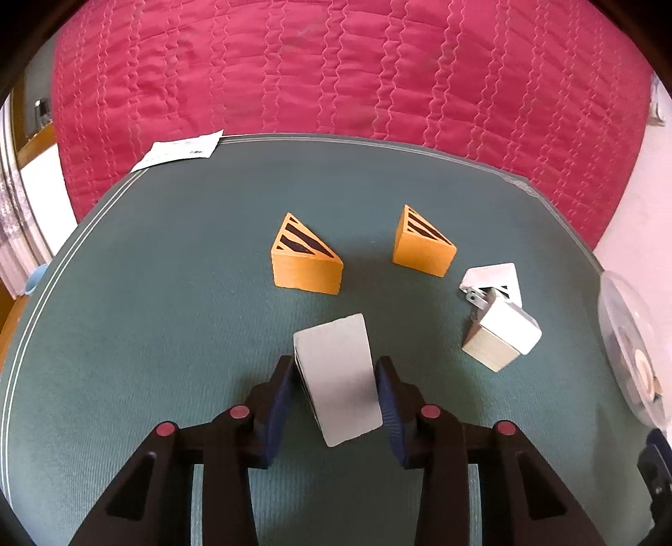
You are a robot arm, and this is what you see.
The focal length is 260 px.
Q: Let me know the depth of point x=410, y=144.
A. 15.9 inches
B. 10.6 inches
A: A. 15.9 inches
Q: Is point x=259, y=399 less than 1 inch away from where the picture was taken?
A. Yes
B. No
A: B. No
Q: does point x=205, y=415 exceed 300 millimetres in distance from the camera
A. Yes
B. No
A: B. No
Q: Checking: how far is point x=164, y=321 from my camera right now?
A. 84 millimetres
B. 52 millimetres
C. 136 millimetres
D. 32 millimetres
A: C. 136 millimetres
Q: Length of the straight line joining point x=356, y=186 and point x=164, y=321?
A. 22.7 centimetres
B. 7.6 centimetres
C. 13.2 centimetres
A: A. 22.7 centimetres
